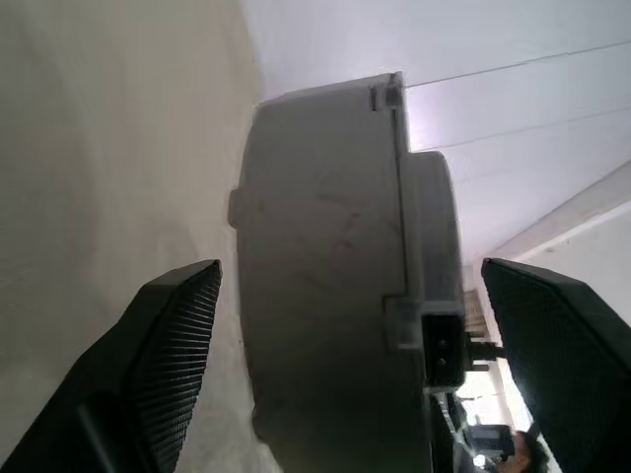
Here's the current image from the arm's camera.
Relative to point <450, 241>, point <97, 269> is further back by 2.4 inches.
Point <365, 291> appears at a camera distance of 2.9 inches.
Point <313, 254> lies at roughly 3.1 inches from the camera.
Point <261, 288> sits 3.2 inches from the camera.
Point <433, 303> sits 3.0 inches from the camera.
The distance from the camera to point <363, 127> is 3.4 inches.
